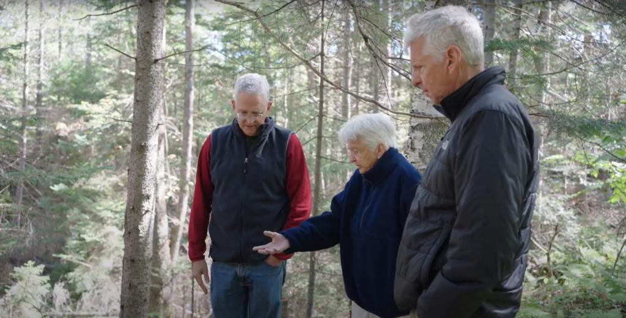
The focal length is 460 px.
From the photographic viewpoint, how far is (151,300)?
30.9ft

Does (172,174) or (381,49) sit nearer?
(381,49)

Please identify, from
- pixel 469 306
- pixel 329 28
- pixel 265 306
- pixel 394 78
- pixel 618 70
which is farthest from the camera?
pixel 394 78

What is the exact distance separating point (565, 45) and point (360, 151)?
7140 mm

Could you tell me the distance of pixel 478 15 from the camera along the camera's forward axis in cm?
890

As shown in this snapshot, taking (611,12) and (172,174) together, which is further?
(172,174)

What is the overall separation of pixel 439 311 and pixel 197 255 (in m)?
1.90

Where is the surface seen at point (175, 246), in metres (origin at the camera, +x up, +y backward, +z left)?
(-2.30, -12.09, 3.62)

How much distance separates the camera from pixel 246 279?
286 cm

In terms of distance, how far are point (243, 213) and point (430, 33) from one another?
1.67 meters

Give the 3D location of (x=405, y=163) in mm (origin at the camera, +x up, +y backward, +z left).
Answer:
(-21, -2291, -460)

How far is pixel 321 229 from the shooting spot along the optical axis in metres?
2.54

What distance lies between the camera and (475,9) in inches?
335

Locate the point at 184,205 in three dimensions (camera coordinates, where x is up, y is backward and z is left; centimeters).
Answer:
(-123, -1218, 340)

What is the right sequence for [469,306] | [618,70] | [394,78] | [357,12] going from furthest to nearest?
[394,78] > [618,70] > [357,12] > [469,306]

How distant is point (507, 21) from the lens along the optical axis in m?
9.86

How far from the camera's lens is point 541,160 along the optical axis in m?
10.8

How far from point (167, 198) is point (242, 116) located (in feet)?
33.9

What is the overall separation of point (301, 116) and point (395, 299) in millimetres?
8949

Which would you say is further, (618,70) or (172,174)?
(172,174)

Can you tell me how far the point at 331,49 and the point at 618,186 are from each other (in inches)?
149

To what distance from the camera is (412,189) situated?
220cm

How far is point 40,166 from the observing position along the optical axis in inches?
276
